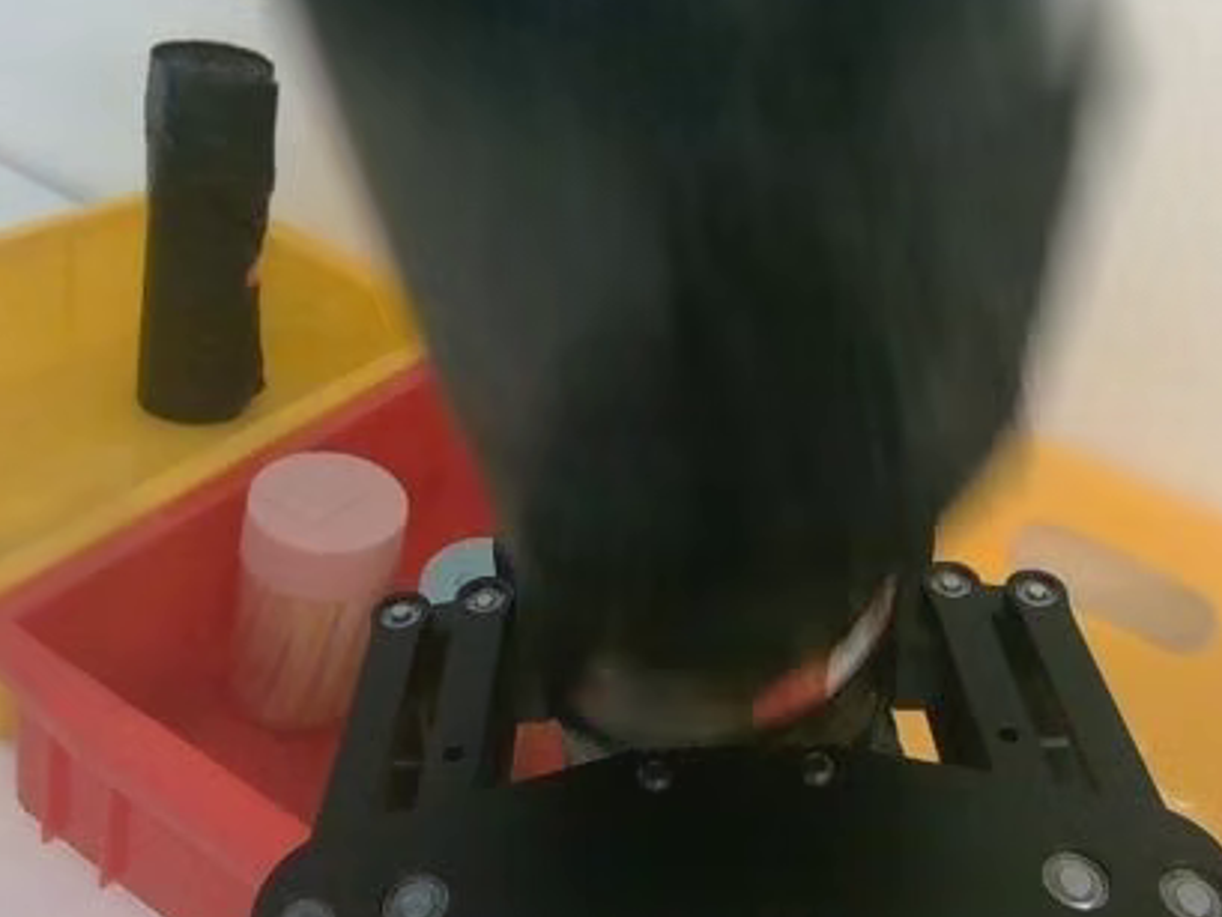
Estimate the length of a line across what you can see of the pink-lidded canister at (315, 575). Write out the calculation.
True size ≈ 8.9 cm
Edge pixels: (290, 727), (336, 456)
Size in the image = √((336 - 290)² + (727 - 456)²) = 275 px
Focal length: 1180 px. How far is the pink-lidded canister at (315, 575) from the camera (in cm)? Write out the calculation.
Distance = focal length × true size / size in the image = 1180 × 8.9 / 275 = 38.2 cm
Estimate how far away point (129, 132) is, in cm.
65.7
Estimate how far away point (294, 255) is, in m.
0.541
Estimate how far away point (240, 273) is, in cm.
48.9
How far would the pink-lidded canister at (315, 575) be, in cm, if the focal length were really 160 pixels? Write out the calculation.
Distance = focal length × true size / size in the image = 160 × 8.9 / 275 = 5.2 cm
